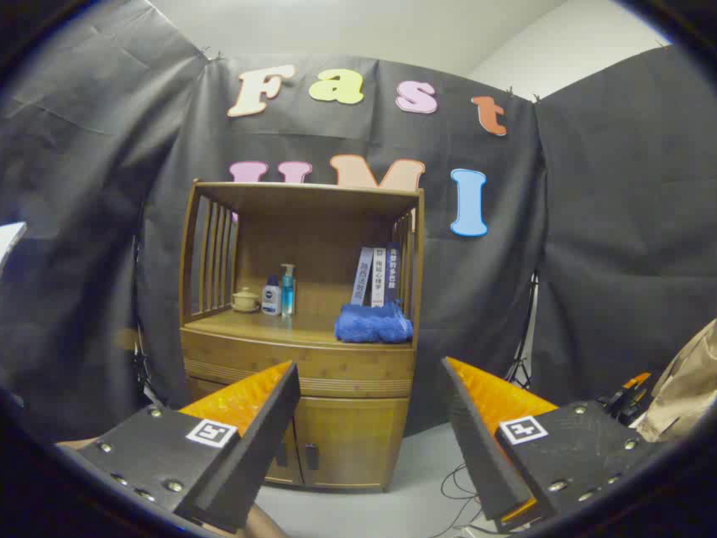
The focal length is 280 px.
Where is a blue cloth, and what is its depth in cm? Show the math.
Location: (368, 325)
Edges: (336, 322), (410, 322)
Size in the image = 410 - 336 = 74 px
Real size ≈ 16.4 cm
Depth = focal length * real size / size in the image = 280 * 16.4 / 74 = 62.1 cm
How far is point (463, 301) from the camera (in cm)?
101.3
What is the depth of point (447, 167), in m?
1.022
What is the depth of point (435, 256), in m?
1.014
